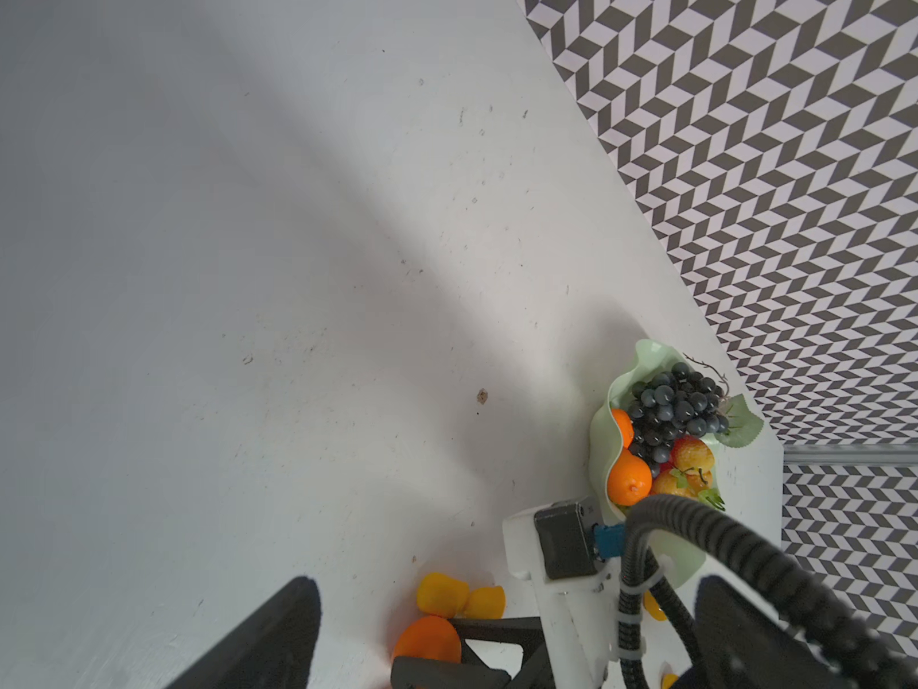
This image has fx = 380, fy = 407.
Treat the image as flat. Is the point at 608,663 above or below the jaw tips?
Below.
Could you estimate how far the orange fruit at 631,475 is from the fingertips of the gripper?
273 millimetres.
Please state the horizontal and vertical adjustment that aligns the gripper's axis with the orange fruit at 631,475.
125 millimetres to the right, 142 millimetres down.
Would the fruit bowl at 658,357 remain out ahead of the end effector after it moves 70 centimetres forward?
No.
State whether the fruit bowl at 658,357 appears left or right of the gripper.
Right.
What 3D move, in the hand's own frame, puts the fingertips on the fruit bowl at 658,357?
181 millimetres to the right, 88 millimetres down, 303 millimetres forward.
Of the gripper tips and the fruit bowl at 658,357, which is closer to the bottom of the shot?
The gripper tips.
